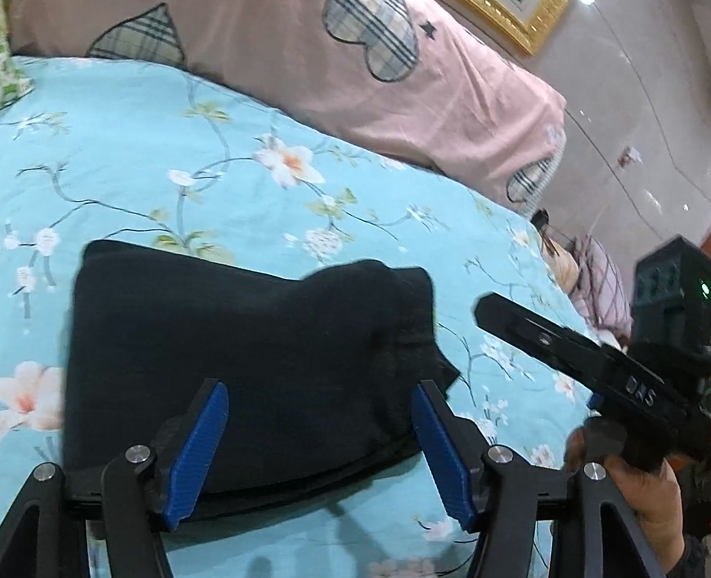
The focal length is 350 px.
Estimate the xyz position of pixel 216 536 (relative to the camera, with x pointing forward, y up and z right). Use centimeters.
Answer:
(16.4, -15.5, -8.2)

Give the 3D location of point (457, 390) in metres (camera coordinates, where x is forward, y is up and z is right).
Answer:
(0.349, -0.107, 0.110)

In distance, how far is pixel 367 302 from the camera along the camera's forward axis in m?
0.233

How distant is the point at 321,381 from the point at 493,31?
3.651 ft

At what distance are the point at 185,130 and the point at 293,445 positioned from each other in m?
0.447

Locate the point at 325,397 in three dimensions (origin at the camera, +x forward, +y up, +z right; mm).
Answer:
(207, -67, -17)

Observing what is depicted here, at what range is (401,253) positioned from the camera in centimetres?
47.2

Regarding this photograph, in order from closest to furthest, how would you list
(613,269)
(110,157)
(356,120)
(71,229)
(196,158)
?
(71,229)
(110,157)
(196,158)
(356,120)
(613,269)

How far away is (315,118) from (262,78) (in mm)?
134

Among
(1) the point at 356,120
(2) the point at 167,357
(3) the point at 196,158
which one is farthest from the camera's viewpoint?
(1) the point at 356,120

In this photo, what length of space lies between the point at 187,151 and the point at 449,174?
2.026 feet

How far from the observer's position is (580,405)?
439mm

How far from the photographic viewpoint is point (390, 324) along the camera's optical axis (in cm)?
24.0

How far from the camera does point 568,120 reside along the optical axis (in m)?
1.095

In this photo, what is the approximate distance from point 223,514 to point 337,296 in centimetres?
15.5

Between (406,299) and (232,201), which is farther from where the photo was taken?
(232,201)

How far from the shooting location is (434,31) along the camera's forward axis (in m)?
0.606

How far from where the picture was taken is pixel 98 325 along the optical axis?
16.0 cm

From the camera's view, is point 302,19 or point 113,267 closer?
point 113,267

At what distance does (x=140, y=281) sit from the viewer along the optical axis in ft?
0.596

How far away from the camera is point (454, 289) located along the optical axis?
0.473m

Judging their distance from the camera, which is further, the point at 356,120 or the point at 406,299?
the point at 356,120

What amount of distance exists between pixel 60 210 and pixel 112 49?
0.387m
